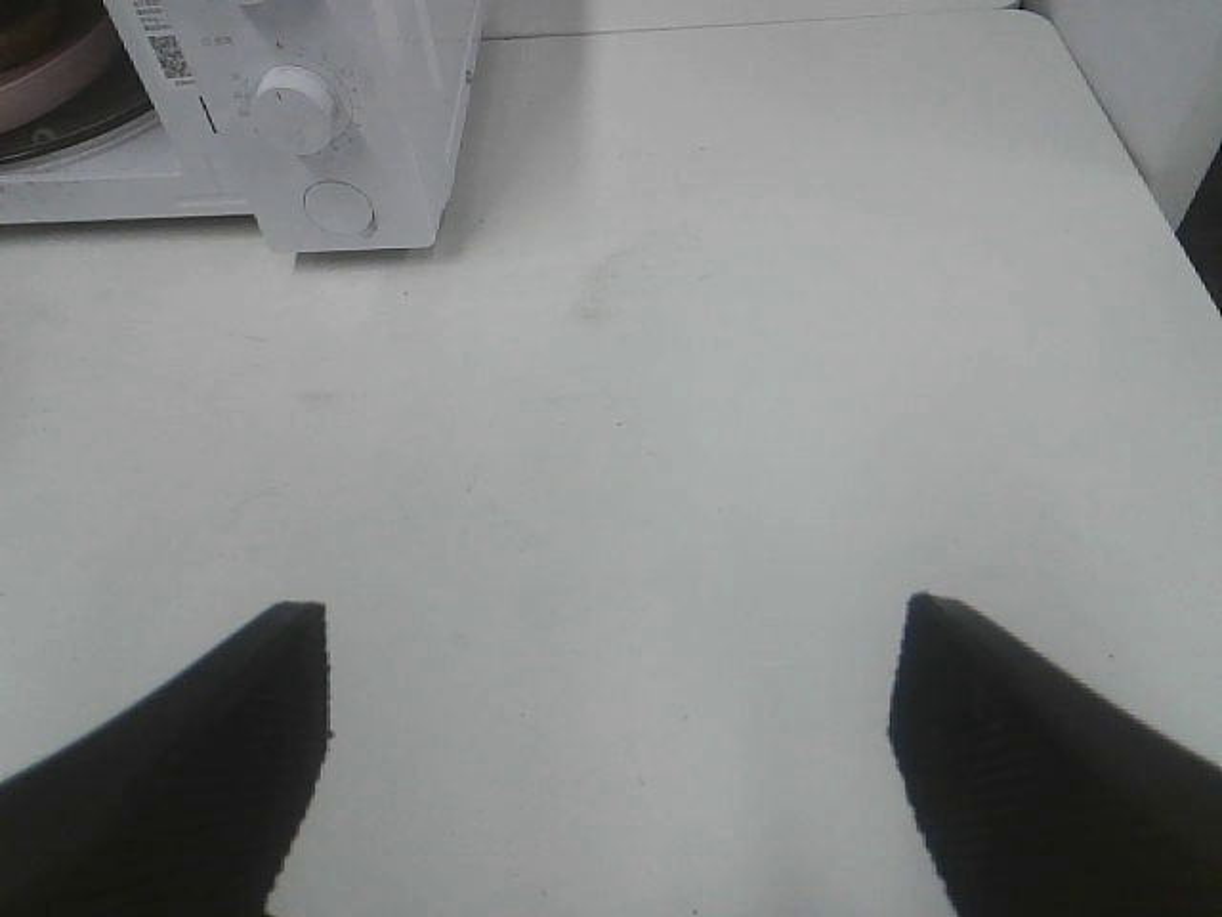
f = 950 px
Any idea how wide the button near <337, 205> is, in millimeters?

Approximately 36 millimeters.

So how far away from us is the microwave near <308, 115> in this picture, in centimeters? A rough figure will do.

Approximately 44 centimeters.

